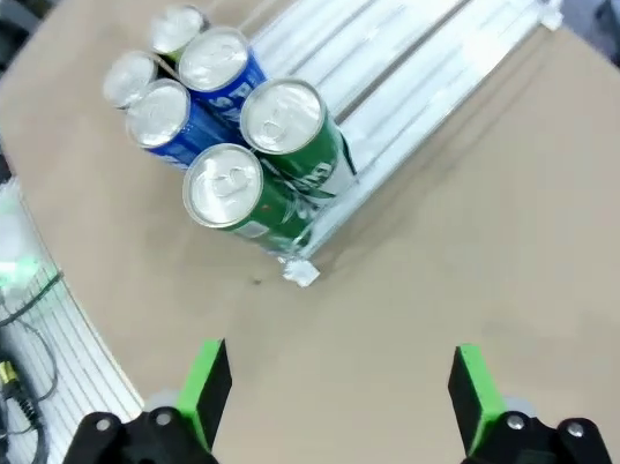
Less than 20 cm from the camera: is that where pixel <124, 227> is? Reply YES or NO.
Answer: NO
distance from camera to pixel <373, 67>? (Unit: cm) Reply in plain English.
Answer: The distance from the camera to pixel <373, 67> is 37.7 cm.
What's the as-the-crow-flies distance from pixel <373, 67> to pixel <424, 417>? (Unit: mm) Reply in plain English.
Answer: The straight-line distance between pixel <373, 67> and pixel <424, 417> is 325 mm.
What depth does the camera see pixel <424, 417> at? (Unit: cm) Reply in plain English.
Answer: Seen from the camera, pixel <424, 417> lies at a depth of 32.0 cm.
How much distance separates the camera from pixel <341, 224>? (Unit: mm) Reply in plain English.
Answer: Pixel <341, 224> has a depth from the camera of 365 mm.
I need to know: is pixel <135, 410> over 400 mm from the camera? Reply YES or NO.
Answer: YES
